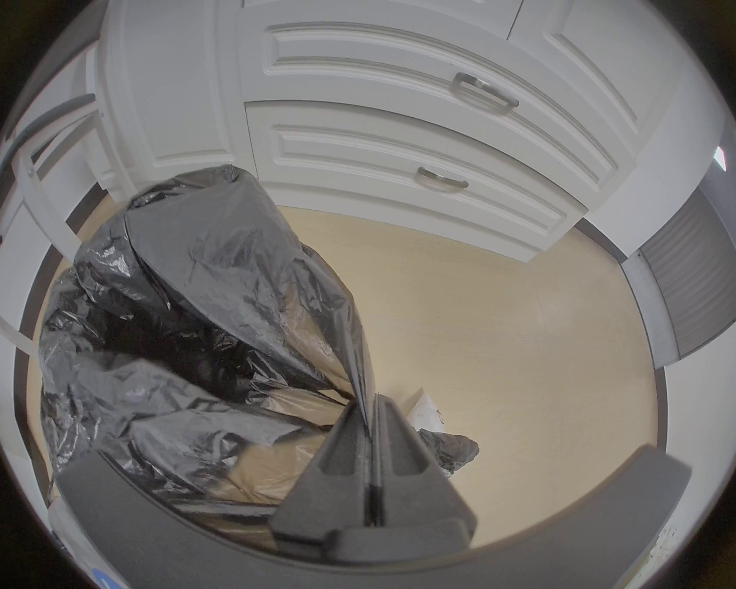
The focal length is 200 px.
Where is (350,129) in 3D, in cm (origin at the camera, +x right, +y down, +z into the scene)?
(-3.1, -29.2, 28.9)

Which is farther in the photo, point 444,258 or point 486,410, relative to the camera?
point 444,258

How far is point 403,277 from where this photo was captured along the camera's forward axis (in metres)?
0.424

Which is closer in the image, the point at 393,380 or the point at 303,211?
the point at 393,380

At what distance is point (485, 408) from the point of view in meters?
0.315

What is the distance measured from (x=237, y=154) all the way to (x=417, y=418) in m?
0.604

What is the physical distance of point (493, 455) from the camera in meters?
0.272

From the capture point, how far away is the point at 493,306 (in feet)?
1.414

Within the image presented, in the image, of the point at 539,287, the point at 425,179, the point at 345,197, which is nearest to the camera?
the point at 425,179

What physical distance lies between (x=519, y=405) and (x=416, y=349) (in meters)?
0.270

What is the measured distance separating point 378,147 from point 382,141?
0.014 m

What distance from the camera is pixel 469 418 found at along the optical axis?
0.303 metres

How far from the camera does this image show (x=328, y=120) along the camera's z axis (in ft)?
0.904

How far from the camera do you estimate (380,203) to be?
440 mm

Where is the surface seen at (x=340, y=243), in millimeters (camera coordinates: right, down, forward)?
(-61, -116, 440)

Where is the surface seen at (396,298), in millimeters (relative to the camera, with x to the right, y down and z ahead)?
(59, 8, 396)

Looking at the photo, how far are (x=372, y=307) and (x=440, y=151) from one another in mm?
321

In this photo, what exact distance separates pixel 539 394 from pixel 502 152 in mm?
519

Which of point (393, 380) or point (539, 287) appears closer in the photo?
point (393, 380)

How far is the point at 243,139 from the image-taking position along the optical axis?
0.297 metres

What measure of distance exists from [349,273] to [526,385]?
1.529 ft

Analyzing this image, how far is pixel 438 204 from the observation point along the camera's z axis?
410 millimetres

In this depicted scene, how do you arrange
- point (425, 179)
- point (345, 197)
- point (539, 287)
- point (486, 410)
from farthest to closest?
1. point (539, 287)
2. point (345, 197)
3. point (425, 179)
4. point (486, 410)
